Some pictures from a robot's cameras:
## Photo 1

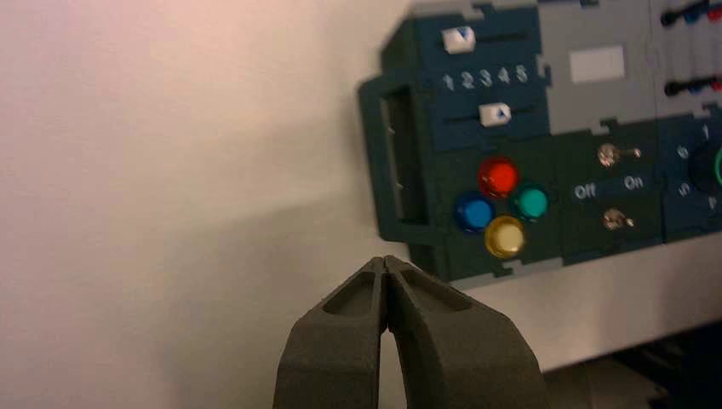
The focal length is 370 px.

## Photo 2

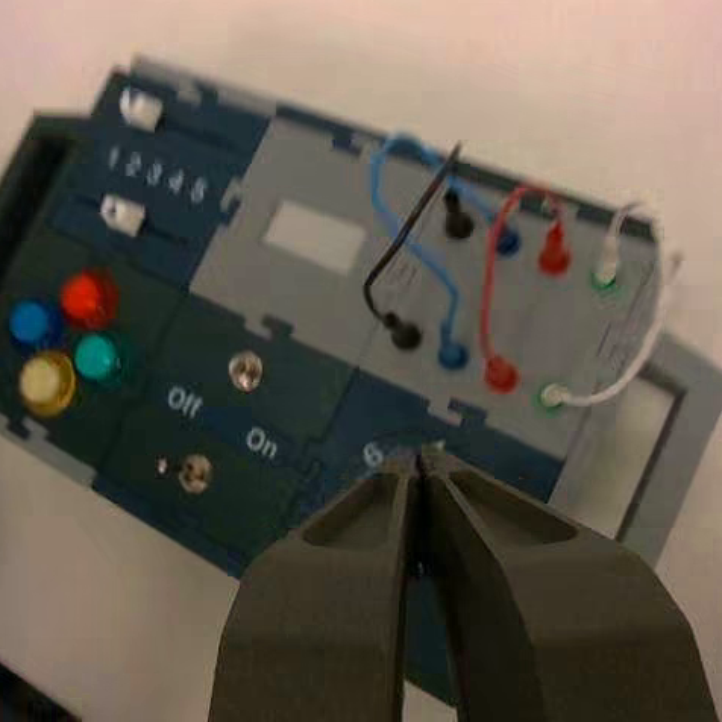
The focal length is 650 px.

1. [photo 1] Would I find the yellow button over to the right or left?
Right
